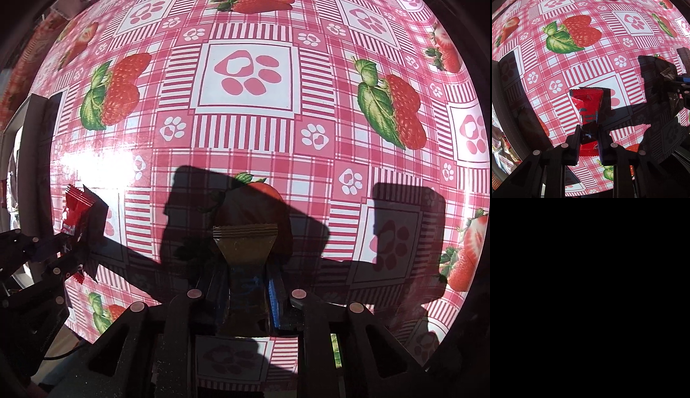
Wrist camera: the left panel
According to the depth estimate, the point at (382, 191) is 0.174 m from the camera.
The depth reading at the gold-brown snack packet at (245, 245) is 0.109 m.
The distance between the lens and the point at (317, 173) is 0.176 m.
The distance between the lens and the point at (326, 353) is 0.045 m.
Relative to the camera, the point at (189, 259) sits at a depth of 0.189 m.
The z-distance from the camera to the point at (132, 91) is 0.170 m.
